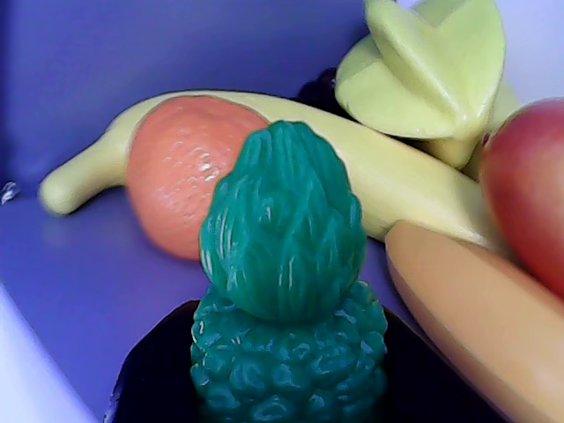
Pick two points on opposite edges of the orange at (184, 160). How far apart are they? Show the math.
Actual span: about 4.5 cm
Endpoints: (147, 234), (216, 99)
Span in pixels = sqrt((216 - 147)^2 + (234 - 99)^2) = 152 px
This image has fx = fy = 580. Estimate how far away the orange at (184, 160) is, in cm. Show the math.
Distance = focal length * actual span / span in pixels = 580 * 4.5 / 152 = 17.2 cm
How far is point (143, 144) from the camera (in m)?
0.166
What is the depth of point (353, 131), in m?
0.200
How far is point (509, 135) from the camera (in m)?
0.146
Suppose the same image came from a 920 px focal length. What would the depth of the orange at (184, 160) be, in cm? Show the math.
Distance = focal length * actual span / span in pixels = 920 * 4.5 / 152 = 27.2 cm
